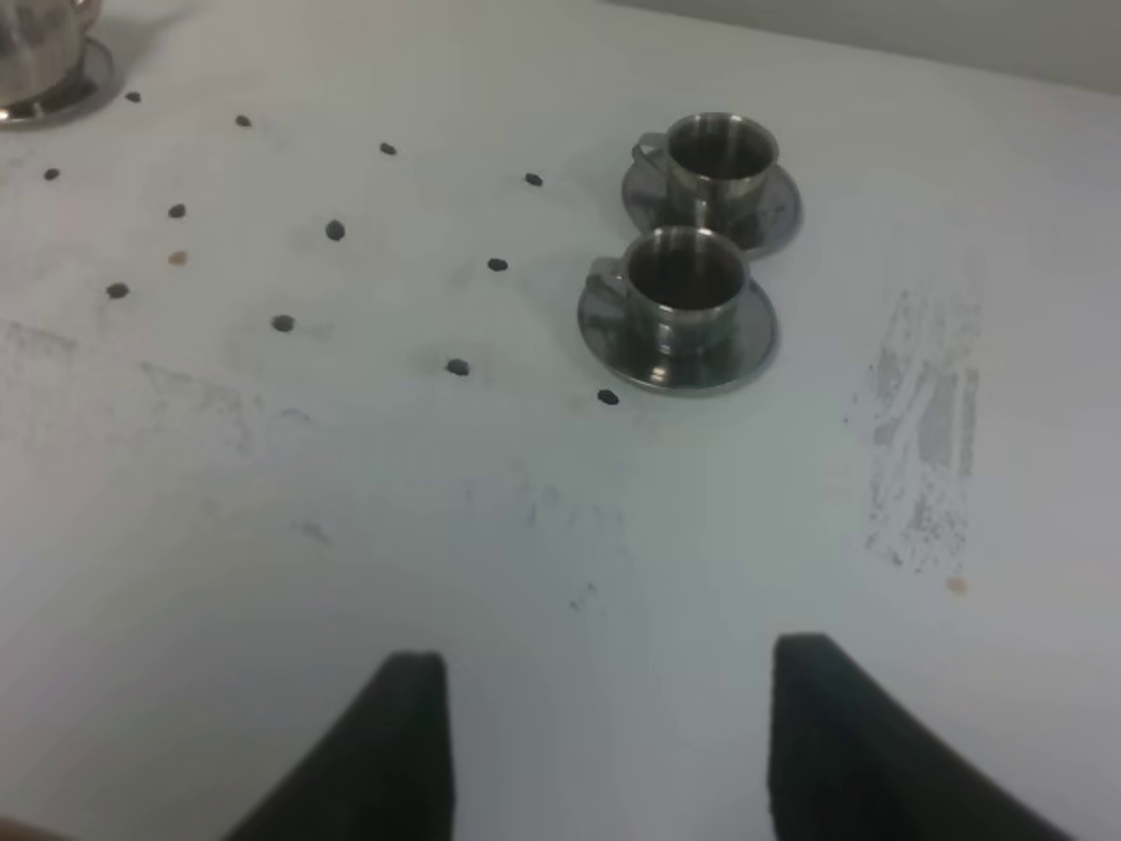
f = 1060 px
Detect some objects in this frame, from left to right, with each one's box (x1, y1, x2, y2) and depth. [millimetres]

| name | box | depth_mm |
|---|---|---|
| metal saucer | [0, 39, 116, 128] | 632 |
| metal cup | [0, 0, 102, 109] | 597 |
| metal saucer | [578, 282, 779, 396] | 507 |
| metal cup | [589, 226, 751, 357] | 510 |
| metal saucer | [622, 151, 804, 261] | 576 |
| metal cup | [632, 112, 779, 233] | 577 |

